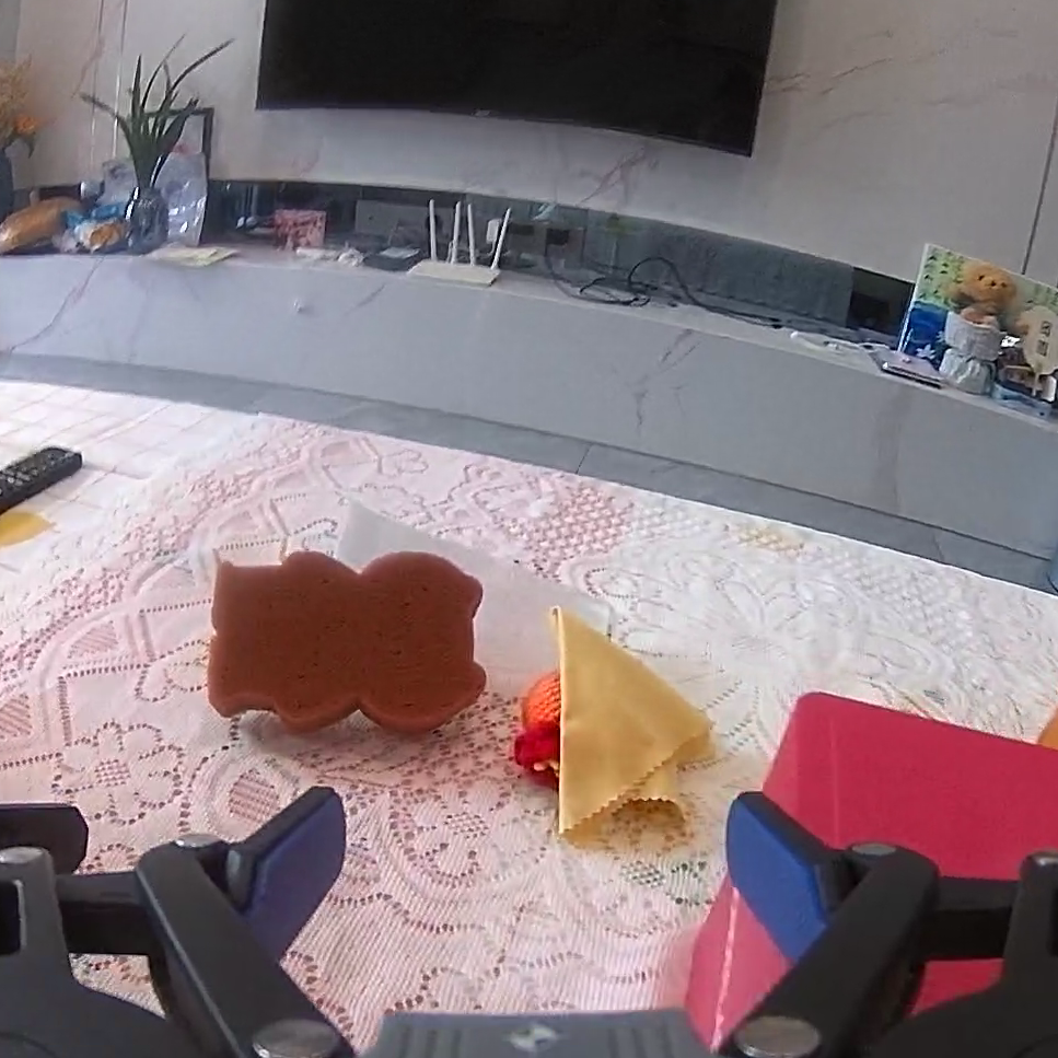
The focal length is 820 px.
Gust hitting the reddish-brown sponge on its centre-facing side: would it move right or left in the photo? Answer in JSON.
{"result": "left"}

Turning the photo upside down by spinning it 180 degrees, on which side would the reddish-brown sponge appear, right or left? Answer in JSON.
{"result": "right"}

